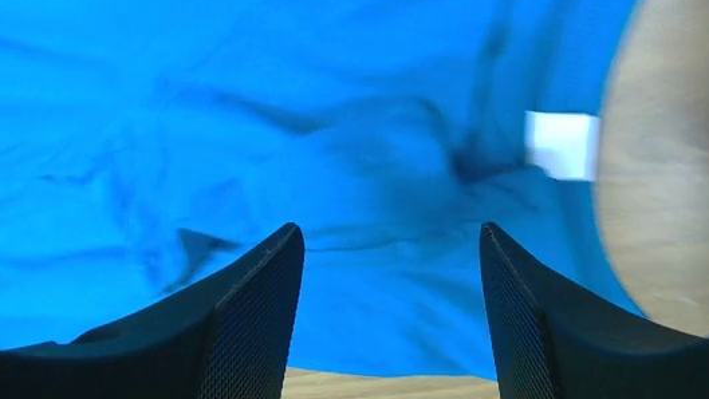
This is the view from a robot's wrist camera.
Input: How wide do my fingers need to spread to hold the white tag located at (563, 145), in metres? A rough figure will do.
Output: 0.03 metres.
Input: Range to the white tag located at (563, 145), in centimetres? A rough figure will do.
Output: 20 centimetres.
